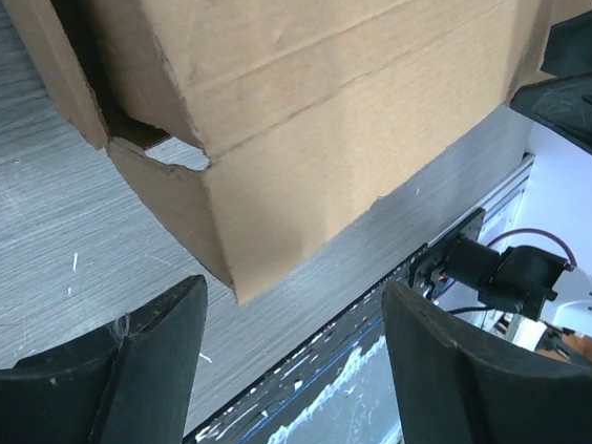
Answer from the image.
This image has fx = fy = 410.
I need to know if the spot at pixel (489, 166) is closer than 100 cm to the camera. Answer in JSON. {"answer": true}
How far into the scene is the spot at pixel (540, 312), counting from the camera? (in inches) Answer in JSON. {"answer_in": 19.1}
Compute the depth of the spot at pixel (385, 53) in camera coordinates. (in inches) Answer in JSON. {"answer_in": 5.7}
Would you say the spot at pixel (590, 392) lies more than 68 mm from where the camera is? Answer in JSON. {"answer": false}
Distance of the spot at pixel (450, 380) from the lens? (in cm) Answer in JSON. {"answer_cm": 8.0}
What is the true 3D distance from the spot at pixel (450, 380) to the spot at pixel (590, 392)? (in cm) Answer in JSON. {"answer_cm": 3.7}
